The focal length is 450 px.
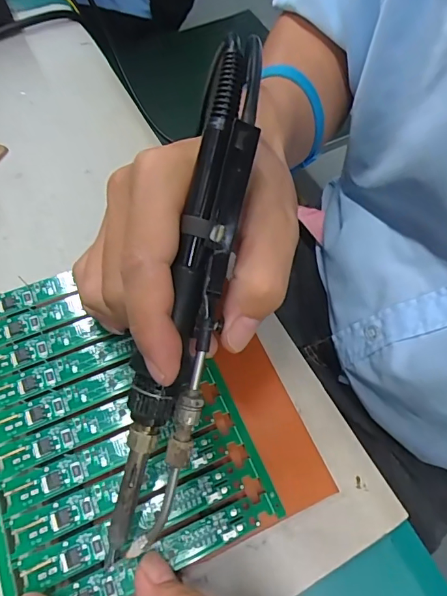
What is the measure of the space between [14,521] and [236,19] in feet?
3.07

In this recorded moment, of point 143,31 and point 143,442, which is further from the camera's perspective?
point 143,31

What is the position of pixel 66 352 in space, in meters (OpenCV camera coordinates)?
(-0.084, 0.029, 0.237)

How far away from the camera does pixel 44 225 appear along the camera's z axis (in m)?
0.29

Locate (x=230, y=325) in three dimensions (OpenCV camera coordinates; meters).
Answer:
(0.003, 0.011, 0.183)

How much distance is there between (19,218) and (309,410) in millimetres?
221

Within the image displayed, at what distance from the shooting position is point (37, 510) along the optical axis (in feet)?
0.66

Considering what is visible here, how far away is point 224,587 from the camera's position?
198mm

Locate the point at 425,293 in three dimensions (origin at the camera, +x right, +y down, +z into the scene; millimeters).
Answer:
(149, -4, 328)

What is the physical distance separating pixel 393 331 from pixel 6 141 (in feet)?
1.05

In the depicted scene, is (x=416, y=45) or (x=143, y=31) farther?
(x=143, y=31)

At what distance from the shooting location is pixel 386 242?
35.6 cm

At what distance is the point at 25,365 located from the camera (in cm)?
23.3

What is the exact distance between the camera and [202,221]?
0.17 meters

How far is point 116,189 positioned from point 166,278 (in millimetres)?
54

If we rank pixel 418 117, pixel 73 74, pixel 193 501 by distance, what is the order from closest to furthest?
pixel 193 501 < pixel 418 117 < pixel 73 74

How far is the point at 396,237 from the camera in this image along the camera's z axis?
35.1cm

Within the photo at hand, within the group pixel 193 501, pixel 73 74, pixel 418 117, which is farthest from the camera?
pixel 73 74

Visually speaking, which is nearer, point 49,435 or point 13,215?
point 49,435

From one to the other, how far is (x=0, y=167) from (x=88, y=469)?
0.731 ft

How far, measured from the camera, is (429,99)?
0.26 metres

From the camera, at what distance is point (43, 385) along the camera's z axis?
228 mm
